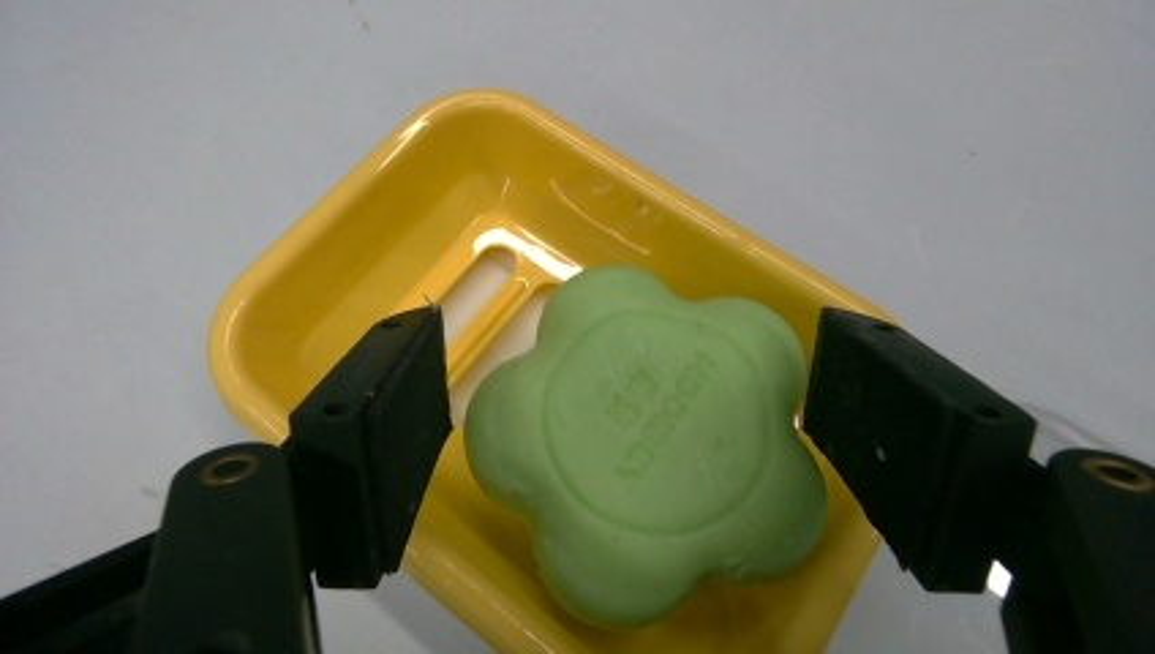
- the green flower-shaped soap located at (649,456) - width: 5 cm
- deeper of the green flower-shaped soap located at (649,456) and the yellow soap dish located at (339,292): the yellow soap dish
